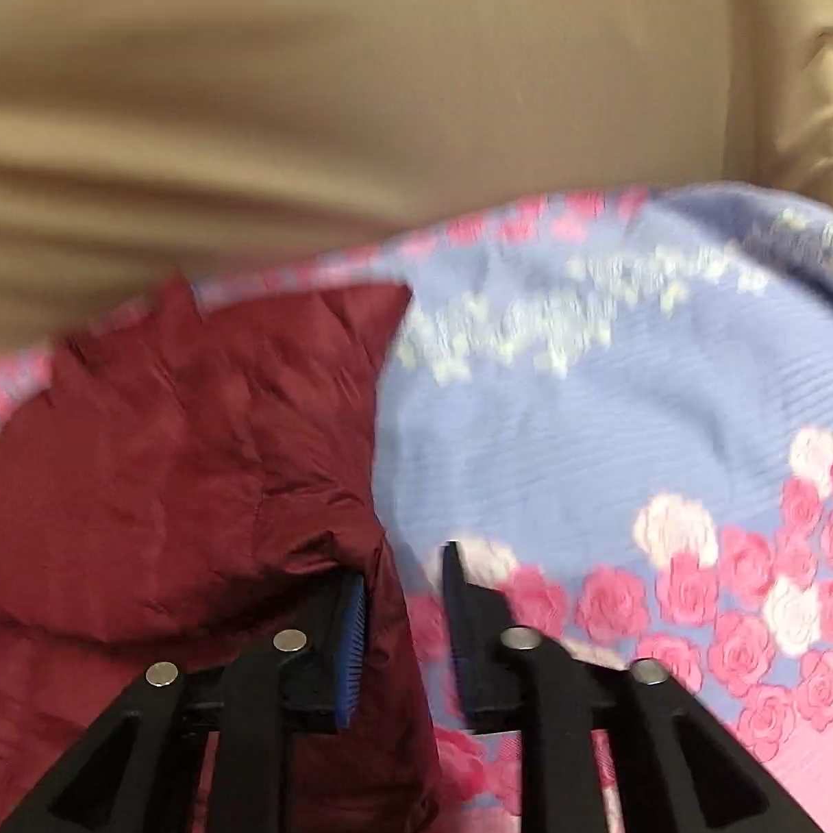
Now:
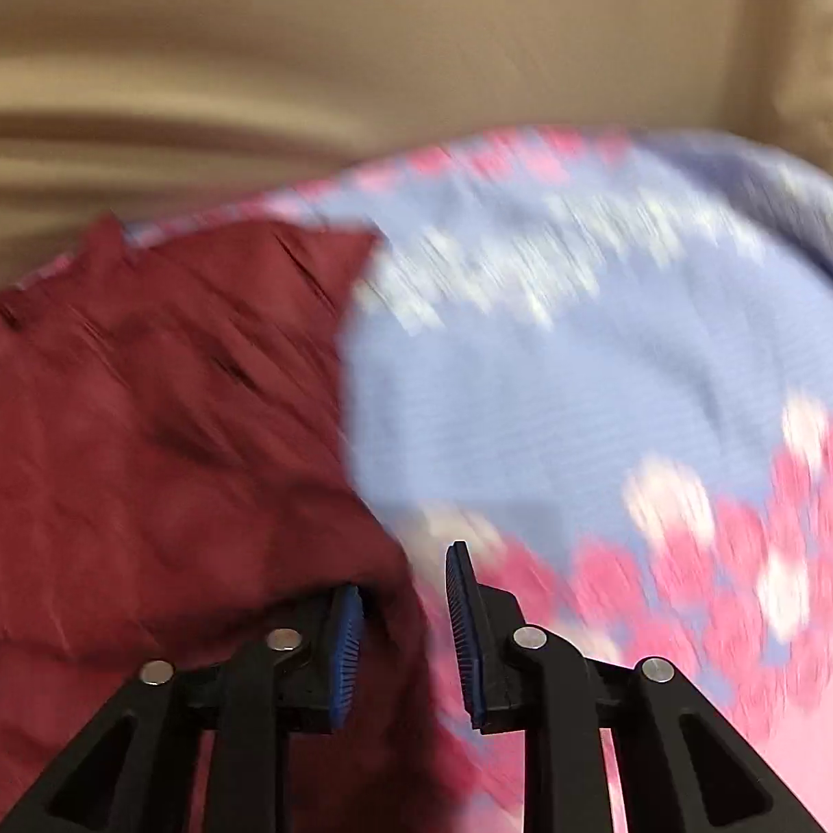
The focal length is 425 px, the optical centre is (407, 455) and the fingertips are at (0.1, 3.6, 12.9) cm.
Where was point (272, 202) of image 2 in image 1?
[326, 269]
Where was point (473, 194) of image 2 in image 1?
[501, 258]
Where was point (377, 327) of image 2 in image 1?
[414, 380]
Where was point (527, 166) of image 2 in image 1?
[550, 229]
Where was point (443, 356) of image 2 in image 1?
[471, 403]
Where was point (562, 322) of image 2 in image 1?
[575, 369]
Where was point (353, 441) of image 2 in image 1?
[390, 480]
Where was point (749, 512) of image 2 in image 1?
[755, 538]
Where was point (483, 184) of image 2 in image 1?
[510, 248]
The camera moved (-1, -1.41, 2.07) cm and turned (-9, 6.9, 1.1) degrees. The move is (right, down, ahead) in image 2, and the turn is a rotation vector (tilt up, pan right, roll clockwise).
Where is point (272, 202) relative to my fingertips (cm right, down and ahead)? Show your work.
Same point in image 1: (326, 269)
Lens distortion: too large to triangulate
Depth ≈ 24.4 cm
Right of the camera ≈ -9.3 cm
Down from the camera ≈ -17.5 cm
From the fingertips = (right, down, depth) − fingertips = (-9.3, -17.5, 24.4) − (0.1, 3.6, 12.9) = (-9.4, -21.1, 11.5) cm
Between the fingers? no
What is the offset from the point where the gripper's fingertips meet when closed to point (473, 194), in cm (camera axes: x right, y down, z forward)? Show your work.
Same point in image 1: (501, 258)
Lens distortion: large, but it has little effect on this depth
Without the rotation = (501, 258) rotated by (9, -6.9, -1.1) degrees = (450, 173)
Shift in x = 450 − 473 = -23 px
Pixels from centre = 450 − 407 = 43 px
Depth = (focal length × move right − pixels from centre × move ahead) ÷ shift = (425 × (-1) − 43 × 2.07) ÷ (-23) = (-425 − 89.01) ÷ (-23) = -514.01 ÷ (-23) = 22.3 cm
Right of the camera ≈ 4.0 cm
Down from the camera ≈ -16.0 cm
From the fingertips = (right, down, depth) − fingertips = (4.0, -16.0, 22.3) − (0.1, 3.6, 12.9) = (3.9, -19.6, 9.4) cm
Between the fingers? no
